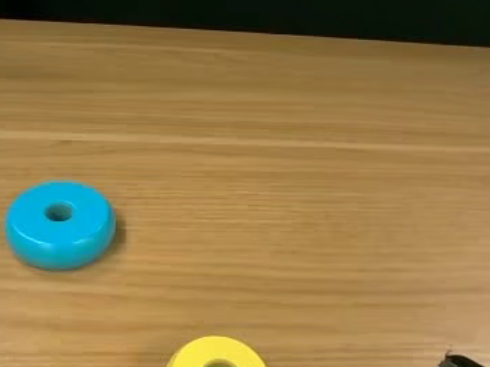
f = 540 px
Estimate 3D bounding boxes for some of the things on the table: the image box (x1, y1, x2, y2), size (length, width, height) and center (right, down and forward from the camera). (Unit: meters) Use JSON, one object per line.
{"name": "blue ring", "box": [6, 181, 116, 269], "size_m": [0.058, 0.056, 0.021], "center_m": [-0.105, 0.028, 0.300]}

